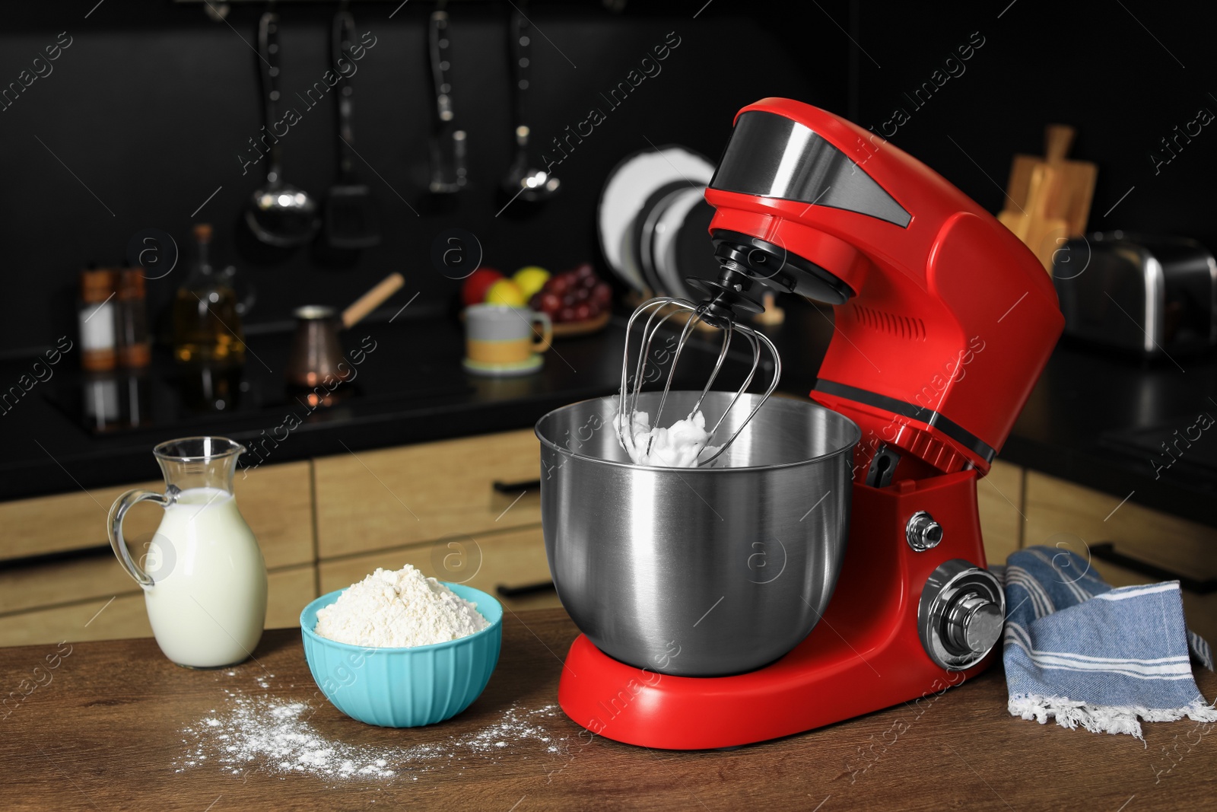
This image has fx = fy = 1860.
The spot at <414, 486> or the glass milk jug, which one's closer?
Between the glass milk jug and the spot at <414, 486>, the one that comes first in depth is the glass milk jug.
Depth of the hanging ladle at <277, 196> from the viewer, in cm? Round it.
As far as I can tell, the hanging ladle at <277, 196> is 259 centimetres from the camera.
what is distance between the red stand mixer at <908, 459> and the glass milk jug at <198, 556>
Give it in cm. Round it.
The direct distance between the red stand mixer at <908, 459> and the glass milk jug at <198, 556> works out to 53 centimetres.
